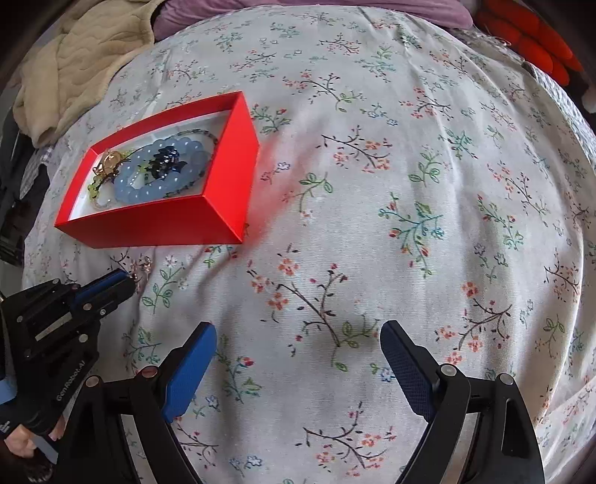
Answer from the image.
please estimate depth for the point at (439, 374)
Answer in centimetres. 6.5
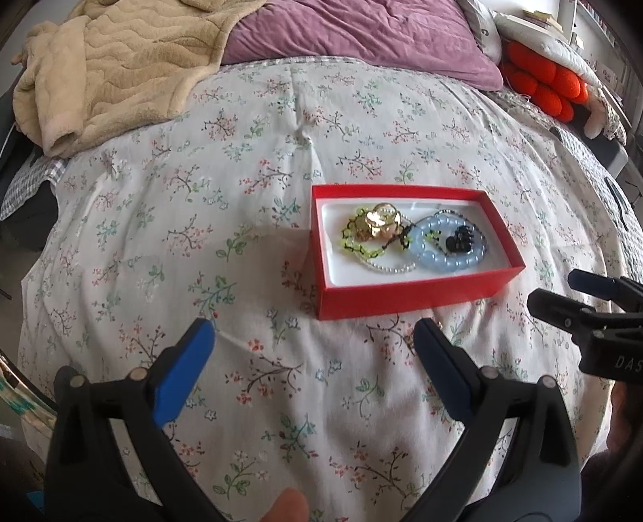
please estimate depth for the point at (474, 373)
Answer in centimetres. 6.8
